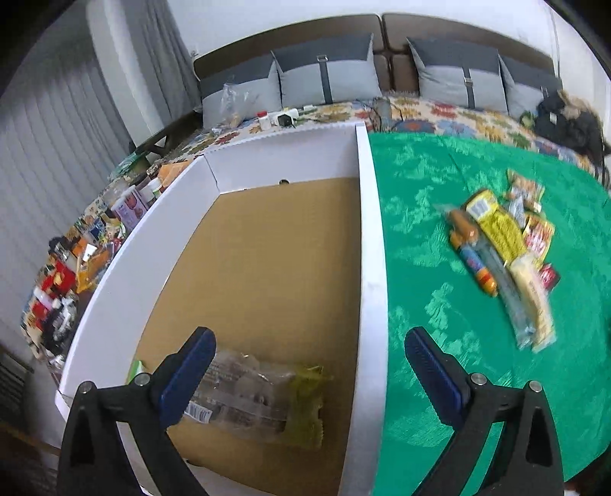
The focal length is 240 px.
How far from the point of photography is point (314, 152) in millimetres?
359

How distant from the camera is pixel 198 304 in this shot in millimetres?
278

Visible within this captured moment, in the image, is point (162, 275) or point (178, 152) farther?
point (178, 152)

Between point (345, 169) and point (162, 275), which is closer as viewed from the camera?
point (162, 275)

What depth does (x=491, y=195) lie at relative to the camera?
235 mm

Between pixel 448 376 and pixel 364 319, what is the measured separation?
0.058m

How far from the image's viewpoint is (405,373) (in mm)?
183

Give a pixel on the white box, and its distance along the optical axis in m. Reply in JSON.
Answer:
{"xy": [372, 267], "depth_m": 0.141}

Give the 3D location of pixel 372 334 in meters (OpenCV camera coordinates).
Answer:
(0.033, 0.037, 0.114)

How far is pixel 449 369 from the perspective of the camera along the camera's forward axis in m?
0.071

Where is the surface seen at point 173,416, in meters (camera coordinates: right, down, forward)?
(-0.048, 0.055, 0.060)

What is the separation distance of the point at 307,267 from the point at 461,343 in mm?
193

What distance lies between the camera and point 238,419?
0.575 ft

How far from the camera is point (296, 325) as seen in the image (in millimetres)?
235

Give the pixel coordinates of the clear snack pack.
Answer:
(252,401)

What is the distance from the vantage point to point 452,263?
0.798 feet

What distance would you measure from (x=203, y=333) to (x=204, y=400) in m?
0.147

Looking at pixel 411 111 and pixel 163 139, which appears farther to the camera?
pixel 163 139

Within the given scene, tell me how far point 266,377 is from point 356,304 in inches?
4.55
